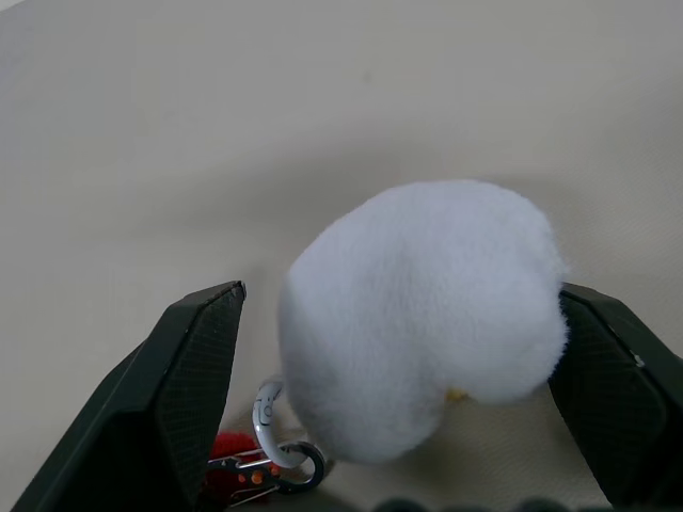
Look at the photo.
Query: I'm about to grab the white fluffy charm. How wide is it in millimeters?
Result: 42 mm
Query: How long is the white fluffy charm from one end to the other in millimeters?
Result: 62 mm
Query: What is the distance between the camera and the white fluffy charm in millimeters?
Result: 72 mm
